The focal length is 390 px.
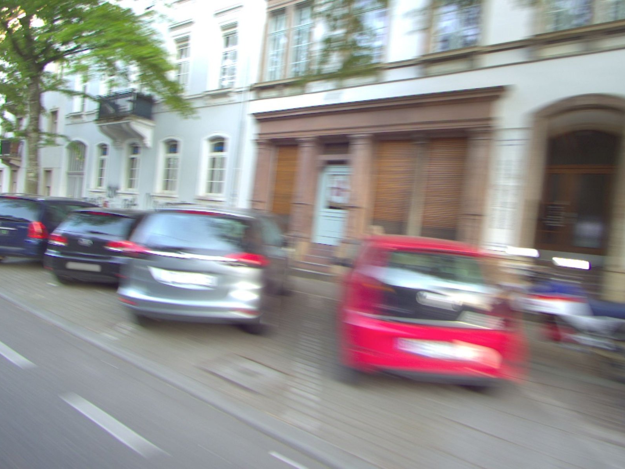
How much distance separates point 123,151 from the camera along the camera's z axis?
17.3 metres

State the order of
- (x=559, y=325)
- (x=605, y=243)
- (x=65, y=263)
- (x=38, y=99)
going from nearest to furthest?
(x=559, y=325) → (x=65, y=263) → (x=605, y=243) → (x=38, y=99)

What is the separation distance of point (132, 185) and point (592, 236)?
17.2 meters

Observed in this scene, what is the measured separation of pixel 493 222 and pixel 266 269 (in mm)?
5670

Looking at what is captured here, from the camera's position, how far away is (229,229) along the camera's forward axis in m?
4.65

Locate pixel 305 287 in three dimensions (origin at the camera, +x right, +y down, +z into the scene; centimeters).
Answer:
(-17, 122, 929)

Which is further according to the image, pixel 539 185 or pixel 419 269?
pixel 539 185

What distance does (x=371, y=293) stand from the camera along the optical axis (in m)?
3.56

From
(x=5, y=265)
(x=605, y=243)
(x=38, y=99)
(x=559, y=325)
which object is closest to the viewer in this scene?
(x=559, y=325)

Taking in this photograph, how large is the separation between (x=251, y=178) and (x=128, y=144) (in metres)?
7.78

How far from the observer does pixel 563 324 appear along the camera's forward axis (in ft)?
15.4

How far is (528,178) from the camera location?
7945mm

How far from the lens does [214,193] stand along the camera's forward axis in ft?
46.0

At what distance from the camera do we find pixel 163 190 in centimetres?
1582

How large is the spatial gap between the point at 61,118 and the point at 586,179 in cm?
2372

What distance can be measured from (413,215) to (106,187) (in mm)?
14736

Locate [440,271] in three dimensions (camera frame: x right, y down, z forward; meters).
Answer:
(1.32, 0.37, 3.88)

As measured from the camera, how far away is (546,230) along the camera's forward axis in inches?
354

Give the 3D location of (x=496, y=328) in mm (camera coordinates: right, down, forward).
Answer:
(1746, 856, 3560)

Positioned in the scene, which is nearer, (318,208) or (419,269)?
(419,269)

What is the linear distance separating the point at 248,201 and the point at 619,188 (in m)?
9.87

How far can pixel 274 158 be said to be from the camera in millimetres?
12558

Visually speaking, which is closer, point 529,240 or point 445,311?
point 445,311
